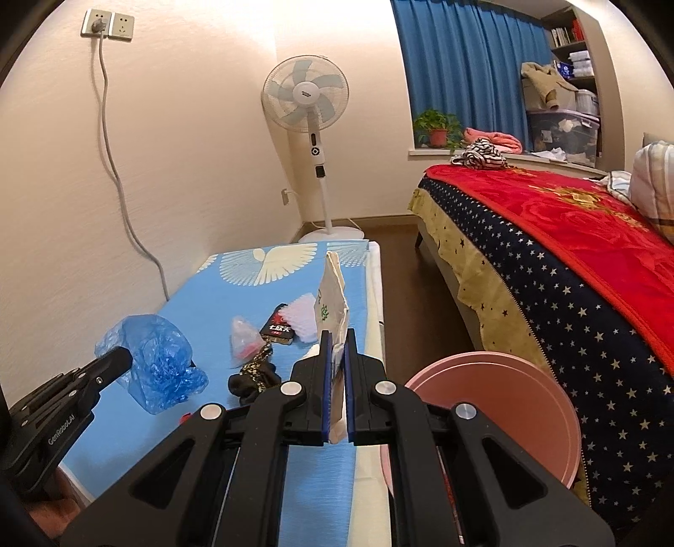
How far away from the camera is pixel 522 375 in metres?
0.27

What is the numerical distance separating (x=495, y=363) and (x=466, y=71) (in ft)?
8.10

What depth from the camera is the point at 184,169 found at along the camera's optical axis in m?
0.57

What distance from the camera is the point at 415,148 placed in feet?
4.84

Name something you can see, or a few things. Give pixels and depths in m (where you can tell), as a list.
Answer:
- white tissue (333,303): 0.135 m
- clear wrapper (245,335)
- dark tangled cloth (257,379): 0.284 m
- fan (306,95): 1.020 m
- black packet (278,328): 0.393 m
- potted plant (438,126): 1.491 m

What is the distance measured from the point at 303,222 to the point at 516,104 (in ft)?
7.35

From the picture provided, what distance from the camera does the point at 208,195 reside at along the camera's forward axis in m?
0.70

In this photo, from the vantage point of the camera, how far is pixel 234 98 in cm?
79.4

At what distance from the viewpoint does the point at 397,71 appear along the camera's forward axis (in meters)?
1.19

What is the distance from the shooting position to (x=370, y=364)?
0.312 feet

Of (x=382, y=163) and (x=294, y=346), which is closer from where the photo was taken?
(x=294, y=346)

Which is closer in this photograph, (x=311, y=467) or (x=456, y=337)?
(x=311, y=467)

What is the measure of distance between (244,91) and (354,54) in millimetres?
799

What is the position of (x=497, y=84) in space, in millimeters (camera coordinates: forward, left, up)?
(1497, -1446, 1730)

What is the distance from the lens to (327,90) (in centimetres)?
105.7

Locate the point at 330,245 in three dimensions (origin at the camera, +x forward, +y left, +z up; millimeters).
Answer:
(632, 17, 75)

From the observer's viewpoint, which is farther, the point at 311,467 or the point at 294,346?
the point at 294,346

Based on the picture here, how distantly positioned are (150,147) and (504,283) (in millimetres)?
799
